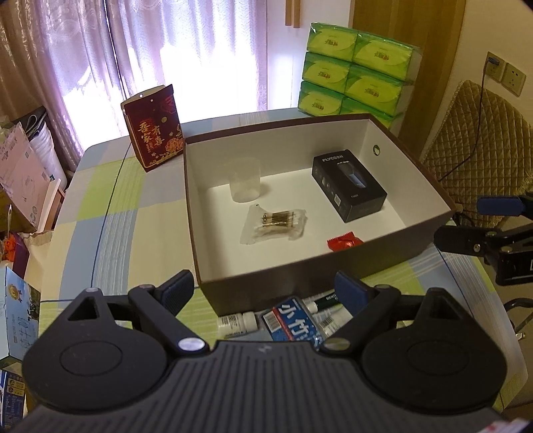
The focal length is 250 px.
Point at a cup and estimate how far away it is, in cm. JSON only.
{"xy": [245, 183], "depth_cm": 40.2}
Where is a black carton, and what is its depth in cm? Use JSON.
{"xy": [348, 185], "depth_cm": 39.2}
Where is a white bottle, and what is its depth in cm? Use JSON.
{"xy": [237, 325], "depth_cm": 27.8}
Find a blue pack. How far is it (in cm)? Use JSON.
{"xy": [293, 321], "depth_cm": 26.2}
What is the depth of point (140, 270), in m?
0.345
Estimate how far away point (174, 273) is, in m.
0.346
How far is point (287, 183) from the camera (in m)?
0.458
